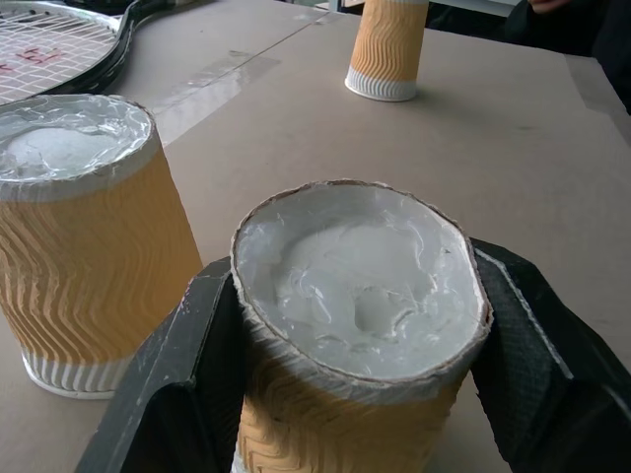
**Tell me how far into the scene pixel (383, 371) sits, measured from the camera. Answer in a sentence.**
I'd say 6.5 cm.

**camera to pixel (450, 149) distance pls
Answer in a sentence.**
I'd say 29.7 cm.

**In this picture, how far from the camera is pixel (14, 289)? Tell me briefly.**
Roughly 11.2 cm from the viewpoint.

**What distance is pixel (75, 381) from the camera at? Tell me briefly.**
Roughly 13.2 cm.

